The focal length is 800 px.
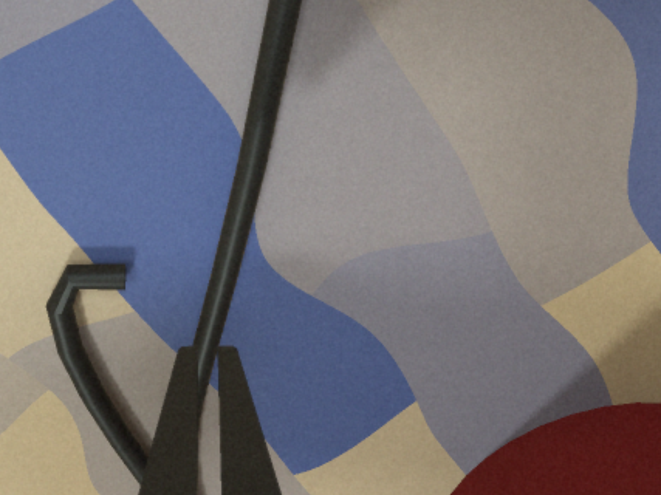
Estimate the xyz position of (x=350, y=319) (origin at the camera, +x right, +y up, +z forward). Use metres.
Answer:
(0.004, -0.016, 0.180)

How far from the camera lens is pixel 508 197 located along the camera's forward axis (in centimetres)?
16.9

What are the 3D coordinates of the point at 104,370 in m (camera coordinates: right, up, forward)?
(-0.051, -0.028, 0.176)

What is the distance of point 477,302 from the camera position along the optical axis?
0.183 meters

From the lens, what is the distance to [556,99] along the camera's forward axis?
158mm

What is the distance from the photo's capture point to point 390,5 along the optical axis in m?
0.142

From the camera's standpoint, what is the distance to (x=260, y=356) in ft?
0.595

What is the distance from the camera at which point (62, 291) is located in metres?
0.156

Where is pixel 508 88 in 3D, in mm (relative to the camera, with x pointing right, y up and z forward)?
(33, 30, 155)

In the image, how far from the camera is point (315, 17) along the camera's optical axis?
5.52 inches

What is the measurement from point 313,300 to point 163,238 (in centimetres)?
3.6

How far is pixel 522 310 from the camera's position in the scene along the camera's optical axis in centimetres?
18.7

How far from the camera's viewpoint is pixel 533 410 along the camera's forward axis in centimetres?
20.5
